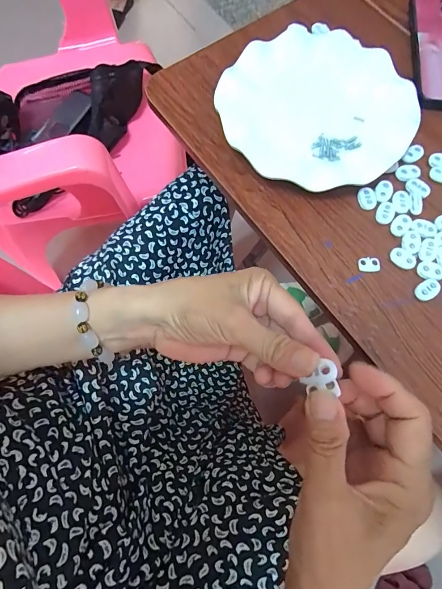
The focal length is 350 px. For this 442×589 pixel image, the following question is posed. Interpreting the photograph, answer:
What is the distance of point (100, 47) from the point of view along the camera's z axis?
26.88 inches

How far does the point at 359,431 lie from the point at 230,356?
0.337 ft

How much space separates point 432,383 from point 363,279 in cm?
10.1

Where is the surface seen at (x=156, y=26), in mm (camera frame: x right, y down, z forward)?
(-239, -1000, 1296)

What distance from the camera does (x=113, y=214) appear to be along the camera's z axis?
0.558m

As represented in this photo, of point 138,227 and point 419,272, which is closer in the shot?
point 419,272

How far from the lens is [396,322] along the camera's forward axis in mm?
302

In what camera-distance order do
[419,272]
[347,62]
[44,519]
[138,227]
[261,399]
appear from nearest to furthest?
[44,519]
[419,272]
[347,62]
[138,227]
[261,399]

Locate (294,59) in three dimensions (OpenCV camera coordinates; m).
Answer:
(0.078, -0.249, 0.368)

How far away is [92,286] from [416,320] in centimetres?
26.8

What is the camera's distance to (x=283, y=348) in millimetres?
212

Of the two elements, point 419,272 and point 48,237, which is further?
point 48,237

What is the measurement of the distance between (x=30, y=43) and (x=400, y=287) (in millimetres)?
854

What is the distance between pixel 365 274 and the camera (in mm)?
312

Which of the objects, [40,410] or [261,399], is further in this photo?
[261,399]

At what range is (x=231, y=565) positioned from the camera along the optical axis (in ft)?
1.074

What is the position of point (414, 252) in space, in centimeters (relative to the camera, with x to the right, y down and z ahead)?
(17.3, -3.8, 31.2)

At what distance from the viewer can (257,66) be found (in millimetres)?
363

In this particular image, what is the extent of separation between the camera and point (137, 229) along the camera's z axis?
1.469 ft

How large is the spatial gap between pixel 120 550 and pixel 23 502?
91 millimetres

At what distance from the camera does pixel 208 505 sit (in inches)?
13.78

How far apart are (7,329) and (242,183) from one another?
0.237 metres

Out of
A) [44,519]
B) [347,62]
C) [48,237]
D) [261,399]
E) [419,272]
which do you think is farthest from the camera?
[261,399]
